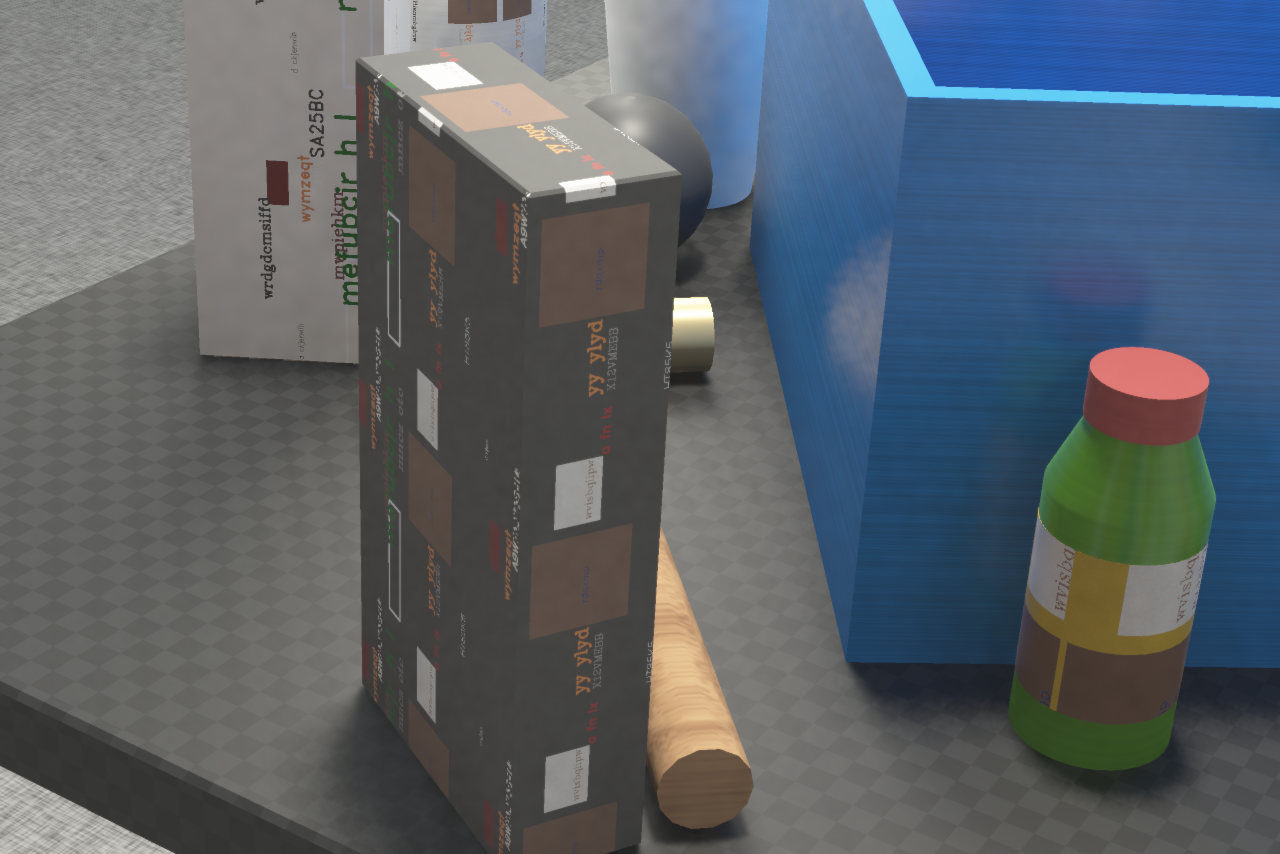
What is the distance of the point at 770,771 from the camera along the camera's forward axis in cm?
59.2

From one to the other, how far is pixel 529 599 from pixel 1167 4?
0.462 metres

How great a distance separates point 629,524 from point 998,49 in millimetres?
411

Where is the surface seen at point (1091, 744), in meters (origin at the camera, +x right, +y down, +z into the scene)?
(0.120, 0.085, 0.597)

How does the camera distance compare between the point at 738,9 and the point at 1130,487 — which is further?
the point at 738,9

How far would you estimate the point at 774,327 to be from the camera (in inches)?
32.25

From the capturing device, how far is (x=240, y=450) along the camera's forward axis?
0.734 metres

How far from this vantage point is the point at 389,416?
0.559m

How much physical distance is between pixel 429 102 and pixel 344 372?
290mm

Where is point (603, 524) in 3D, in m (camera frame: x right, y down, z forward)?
(-0.008, 0.022, 0.510)

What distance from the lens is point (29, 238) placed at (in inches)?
117.75

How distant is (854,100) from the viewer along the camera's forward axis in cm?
64.5

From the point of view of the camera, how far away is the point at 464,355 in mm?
508

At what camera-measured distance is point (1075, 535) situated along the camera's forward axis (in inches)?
22.59

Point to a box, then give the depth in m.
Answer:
[512,439], 0.493 m

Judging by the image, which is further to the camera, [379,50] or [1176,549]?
[379,50]

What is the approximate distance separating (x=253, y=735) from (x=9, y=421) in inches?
7.93

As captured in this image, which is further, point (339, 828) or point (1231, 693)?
point (1231, 693)
